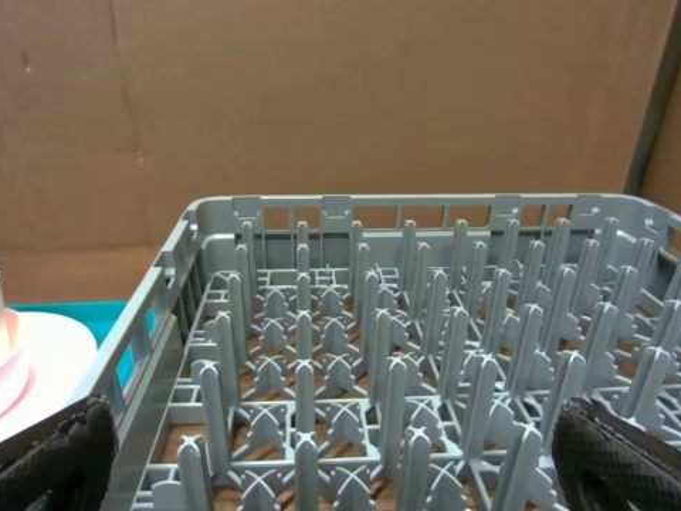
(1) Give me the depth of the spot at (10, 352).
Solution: Close to 330 millimetres.
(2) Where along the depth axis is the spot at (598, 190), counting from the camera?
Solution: Approximately 633 millimetres.
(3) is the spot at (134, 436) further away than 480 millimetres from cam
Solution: Nope
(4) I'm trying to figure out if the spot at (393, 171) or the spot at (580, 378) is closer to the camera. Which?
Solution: Closer: the spot at (580, 378)
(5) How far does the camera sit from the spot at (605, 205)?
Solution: Looks like 476 millimetres.
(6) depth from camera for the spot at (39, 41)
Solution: About 478 millimetres from the camera.
